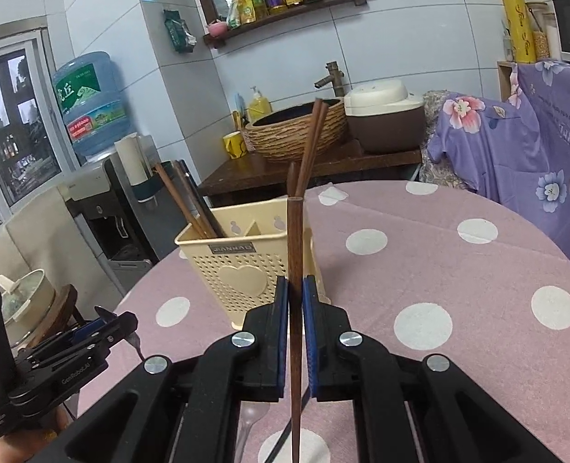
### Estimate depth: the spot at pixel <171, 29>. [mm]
Somewhere near 831 mm.

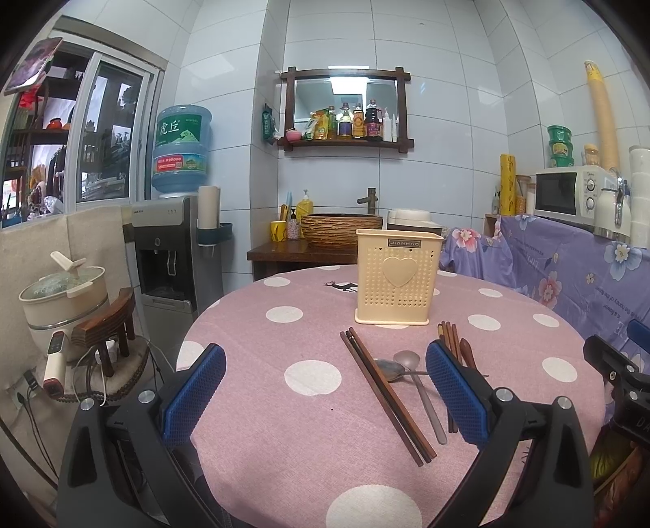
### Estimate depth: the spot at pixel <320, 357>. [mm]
Somewhere near 328 mm.

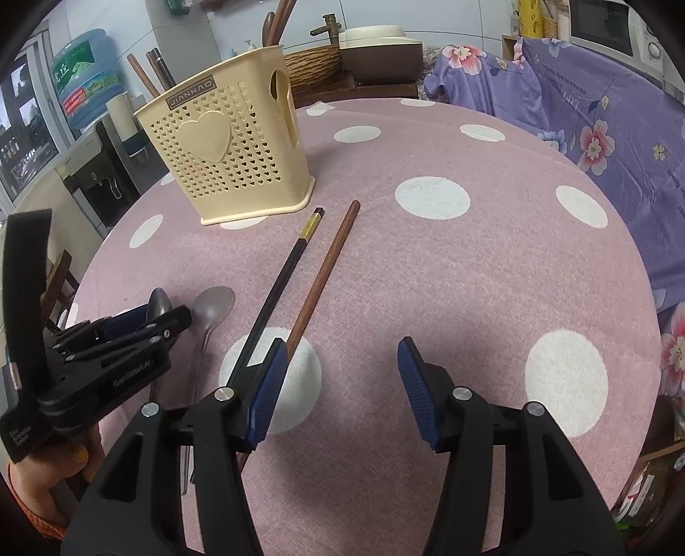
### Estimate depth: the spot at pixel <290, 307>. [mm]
Somewhere near 177 mm.

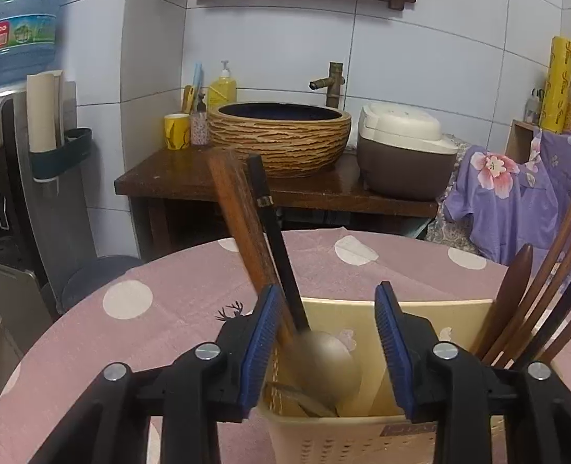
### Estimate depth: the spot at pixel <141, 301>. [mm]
Somewhere near 364 mm.

